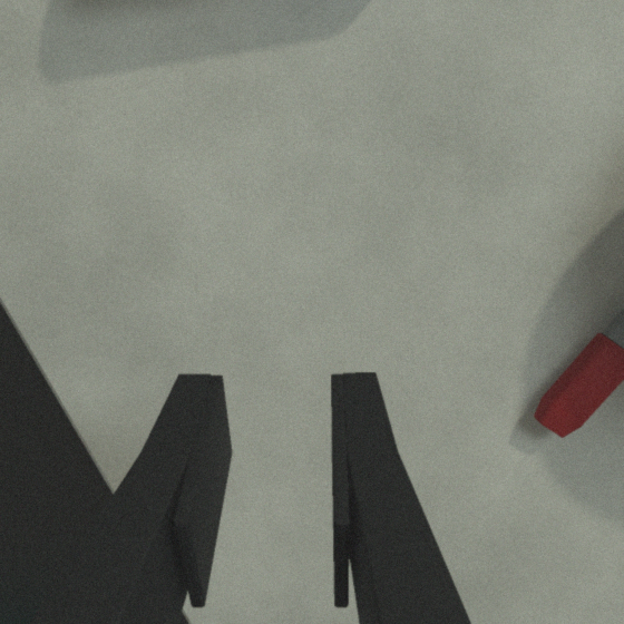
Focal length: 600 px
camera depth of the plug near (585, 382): 17.6 cm
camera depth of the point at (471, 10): 15.1 cm
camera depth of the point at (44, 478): 113.3 cm
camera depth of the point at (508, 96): 15.8 cm
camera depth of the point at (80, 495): 114.6 cm
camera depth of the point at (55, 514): 115.7 cm
